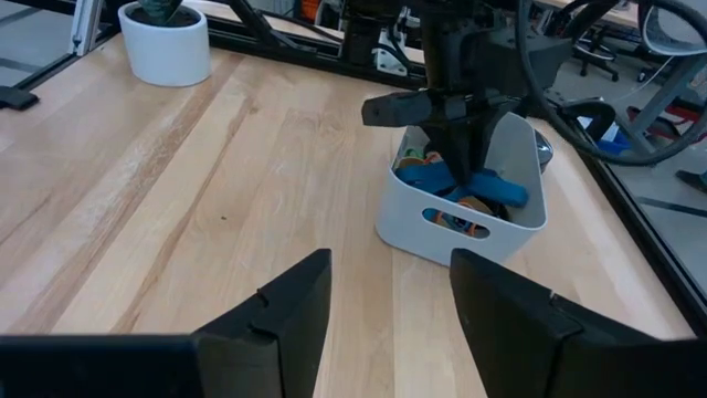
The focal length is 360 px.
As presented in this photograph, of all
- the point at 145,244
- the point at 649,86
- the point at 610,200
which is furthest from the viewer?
the point at 649,86

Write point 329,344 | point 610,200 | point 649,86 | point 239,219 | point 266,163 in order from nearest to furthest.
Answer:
point 329,344
point 239,219
point 266,163
point 610,200
point 649,86

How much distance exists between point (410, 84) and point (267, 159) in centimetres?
30.0

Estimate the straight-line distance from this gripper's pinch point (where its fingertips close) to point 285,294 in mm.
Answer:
44

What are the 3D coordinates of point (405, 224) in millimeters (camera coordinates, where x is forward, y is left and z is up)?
(316, -45, -21)

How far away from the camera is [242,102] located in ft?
1.52

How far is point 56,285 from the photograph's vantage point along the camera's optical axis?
0.832 feet

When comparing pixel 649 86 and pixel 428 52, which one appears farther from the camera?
pixel 649 86

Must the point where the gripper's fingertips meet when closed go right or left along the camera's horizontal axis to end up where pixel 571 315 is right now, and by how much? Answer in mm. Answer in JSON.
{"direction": "right", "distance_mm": 29}

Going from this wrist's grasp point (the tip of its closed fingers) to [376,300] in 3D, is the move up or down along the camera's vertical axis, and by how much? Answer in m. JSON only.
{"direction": "down", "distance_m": 0.064}

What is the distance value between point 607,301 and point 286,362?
0.39 meters

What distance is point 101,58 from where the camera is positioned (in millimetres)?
475

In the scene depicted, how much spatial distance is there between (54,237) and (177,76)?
0.833 ft

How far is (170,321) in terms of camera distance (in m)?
0.25

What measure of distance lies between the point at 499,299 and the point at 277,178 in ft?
1.07

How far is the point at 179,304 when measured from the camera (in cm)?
26.2

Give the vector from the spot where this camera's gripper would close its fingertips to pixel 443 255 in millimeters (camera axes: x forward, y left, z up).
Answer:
(217, -70, -31)

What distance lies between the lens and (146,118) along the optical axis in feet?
1.32

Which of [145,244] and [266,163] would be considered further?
[266,163]

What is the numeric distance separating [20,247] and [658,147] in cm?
336.2

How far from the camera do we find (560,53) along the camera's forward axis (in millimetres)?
258

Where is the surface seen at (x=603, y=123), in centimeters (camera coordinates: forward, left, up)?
(60.5, -42.5, 13.4)

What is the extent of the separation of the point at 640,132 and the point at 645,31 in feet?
9.54

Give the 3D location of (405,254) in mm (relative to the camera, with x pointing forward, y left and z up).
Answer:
(339, -48, -51)

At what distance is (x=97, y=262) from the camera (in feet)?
0.89

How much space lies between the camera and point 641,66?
3.62 meters
